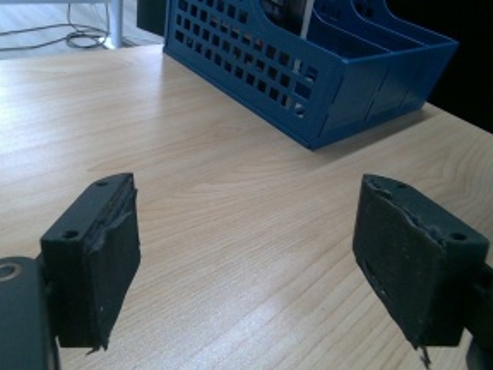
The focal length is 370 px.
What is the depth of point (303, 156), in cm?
35.3
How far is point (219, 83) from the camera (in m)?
0.429
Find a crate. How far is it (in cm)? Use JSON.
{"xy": [329, 83], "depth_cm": 32.7}
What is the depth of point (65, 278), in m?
0.074
